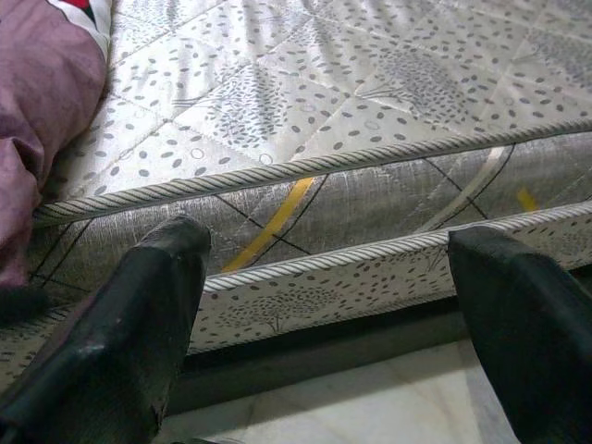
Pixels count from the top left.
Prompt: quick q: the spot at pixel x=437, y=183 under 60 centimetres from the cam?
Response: yes

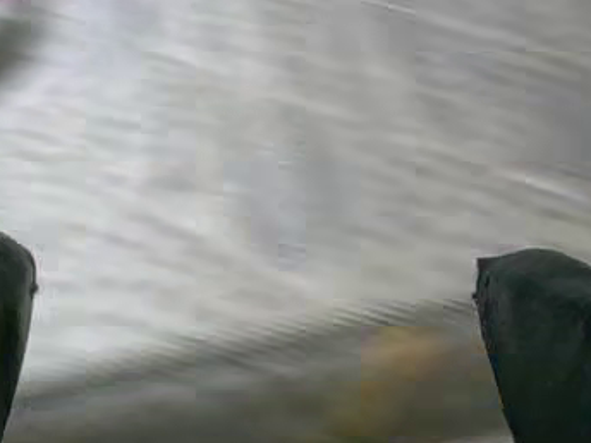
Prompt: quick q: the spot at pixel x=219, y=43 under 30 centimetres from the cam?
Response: no

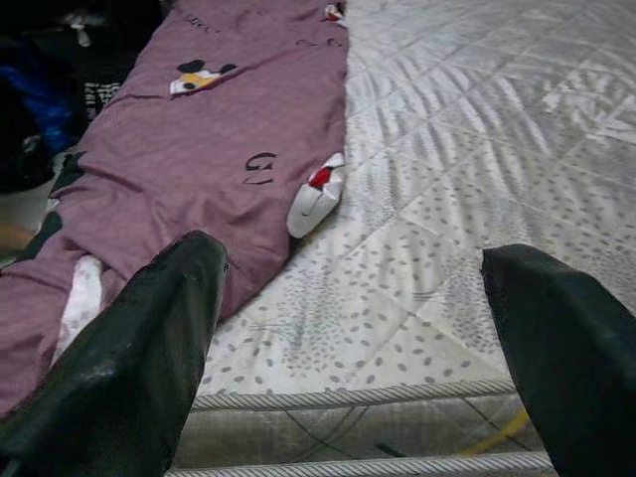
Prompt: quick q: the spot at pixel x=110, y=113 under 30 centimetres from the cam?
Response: no

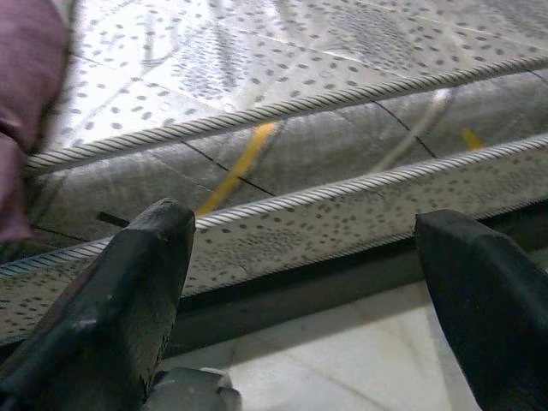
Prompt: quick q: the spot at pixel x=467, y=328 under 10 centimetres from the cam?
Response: yes

